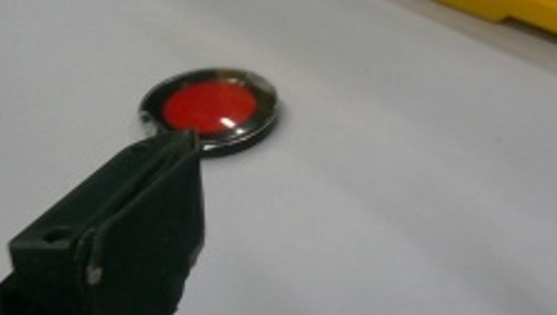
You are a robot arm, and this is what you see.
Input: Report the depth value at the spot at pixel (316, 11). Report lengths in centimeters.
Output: Looks like 34cm.
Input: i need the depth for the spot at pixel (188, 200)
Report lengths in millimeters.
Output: Depth: 91mm.
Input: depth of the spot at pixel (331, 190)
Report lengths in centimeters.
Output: Approximately 21cm.
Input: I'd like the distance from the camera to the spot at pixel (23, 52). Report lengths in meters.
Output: Estimated at 0.32m.
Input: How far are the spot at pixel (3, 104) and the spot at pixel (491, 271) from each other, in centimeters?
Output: They're about 23cm apart.
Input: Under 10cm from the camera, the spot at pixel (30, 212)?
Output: no
